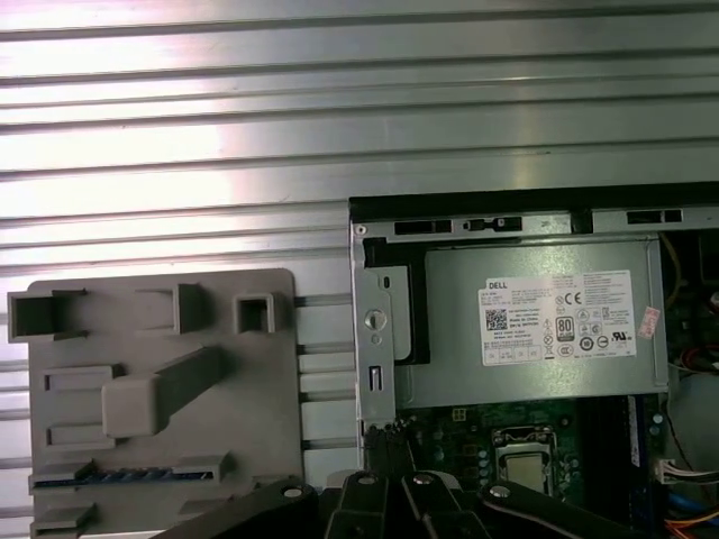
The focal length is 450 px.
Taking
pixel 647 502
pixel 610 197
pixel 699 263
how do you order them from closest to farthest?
pixel 610 197, pixel 699 263, pixel 647 502

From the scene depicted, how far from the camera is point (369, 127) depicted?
37.7 centimetres

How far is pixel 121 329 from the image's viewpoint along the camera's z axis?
362mm

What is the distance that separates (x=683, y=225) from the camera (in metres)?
0.211

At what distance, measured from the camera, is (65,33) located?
1.232ft

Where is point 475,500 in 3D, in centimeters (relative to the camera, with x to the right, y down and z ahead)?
(2.8, 5.3, 10.4)

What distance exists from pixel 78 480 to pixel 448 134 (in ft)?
1.330

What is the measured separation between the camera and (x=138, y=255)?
0.371 m

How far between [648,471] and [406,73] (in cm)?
36.9

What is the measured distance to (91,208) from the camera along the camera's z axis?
37.2 cm

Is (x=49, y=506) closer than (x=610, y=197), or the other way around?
(x=610, y=197)

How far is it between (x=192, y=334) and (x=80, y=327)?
0.093 metres

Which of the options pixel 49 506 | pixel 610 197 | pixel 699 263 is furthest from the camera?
pixel 49 506

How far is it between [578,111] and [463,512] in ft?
1.262

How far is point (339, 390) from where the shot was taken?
37.1cm

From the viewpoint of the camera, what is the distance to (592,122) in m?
0.381

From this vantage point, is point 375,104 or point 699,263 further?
point 375,104

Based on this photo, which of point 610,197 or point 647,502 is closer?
point 610,197

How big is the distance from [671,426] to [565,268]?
9.58 inches

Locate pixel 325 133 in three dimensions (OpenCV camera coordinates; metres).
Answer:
(-0.028, -0.120, 0.376)

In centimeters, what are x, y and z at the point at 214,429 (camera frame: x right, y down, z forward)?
(-11.7, 12.6, 36.2)

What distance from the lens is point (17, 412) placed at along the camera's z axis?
36.6cm
